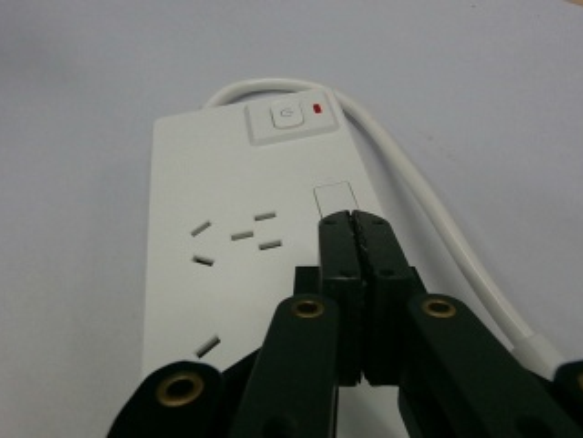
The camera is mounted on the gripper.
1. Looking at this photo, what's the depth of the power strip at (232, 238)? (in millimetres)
Roughly 137 mm from the viewpoint.
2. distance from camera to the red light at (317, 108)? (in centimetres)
The depth is 17.2 cm.
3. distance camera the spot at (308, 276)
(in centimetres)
9.1 cm or so.
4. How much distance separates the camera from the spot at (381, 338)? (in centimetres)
About 7.6 cm.
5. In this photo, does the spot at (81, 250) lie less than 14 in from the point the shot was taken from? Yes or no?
yes
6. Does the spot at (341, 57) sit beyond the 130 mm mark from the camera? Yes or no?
yes
